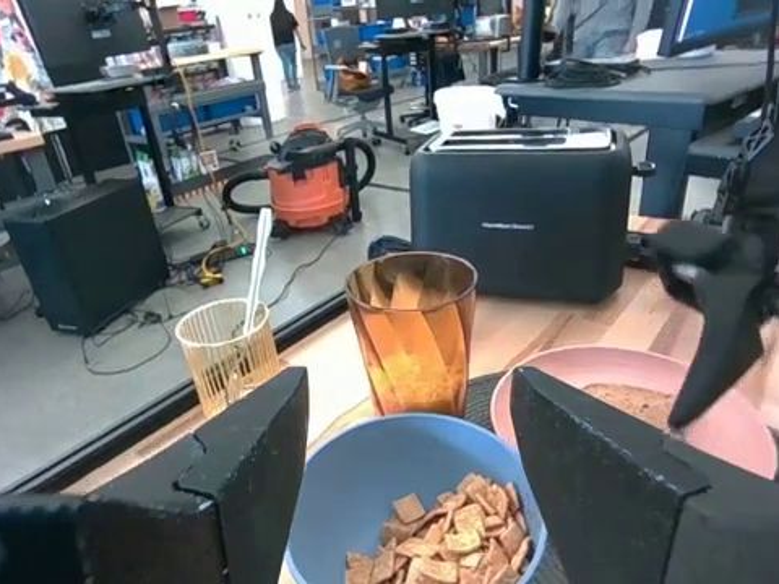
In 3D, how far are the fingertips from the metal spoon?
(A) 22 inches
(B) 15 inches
B
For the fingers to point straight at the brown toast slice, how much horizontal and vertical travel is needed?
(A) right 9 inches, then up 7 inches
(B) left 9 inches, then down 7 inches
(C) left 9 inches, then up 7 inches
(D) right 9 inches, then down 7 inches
D
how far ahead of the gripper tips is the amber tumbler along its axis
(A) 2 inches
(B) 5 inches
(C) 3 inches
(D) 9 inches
D
